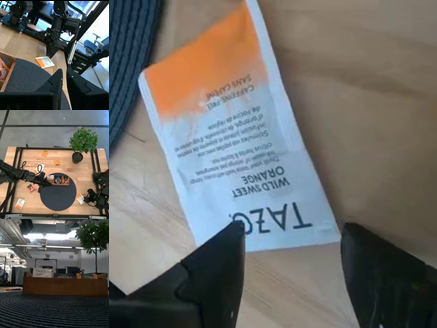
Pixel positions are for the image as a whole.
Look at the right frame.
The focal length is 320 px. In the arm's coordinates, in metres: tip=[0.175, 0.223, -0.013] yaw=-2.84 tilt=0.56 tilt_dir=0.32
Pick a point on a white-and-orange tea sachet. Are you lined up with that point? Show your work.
White-and-orange tea sachet: pixel (233, 149)
Where the gripper would land: (297, 234)
Gap right in the picture ~ -0.020 m
Gap up in the picture ~ 0.028 m
Picture right, in the arm's axes = (cos(yaw), sin(yaw)) = (cos(-2.84), sin(-2.84)) = (-0.955, -0.297)
Picture up, in the arm's axes = (-sin(yaw), cos(yaw)) = (0.297, -0.955)
Move = gap right * picture right + gap up * picture up = -0.020 * (-0.955, -0.297) + 0.028 * (0.297, -0.955) = (0.027, -0.021) m
Goal = tip + move = (0.175, 0.223) + (0.027, -0.021) = (0.202, 0.202) m
Distance to move = sqrt(0.027**2 + (-0.021)**2) = 0.034 m
Lined up (within 0.02 m)? 0.034 >= 0.02, so no
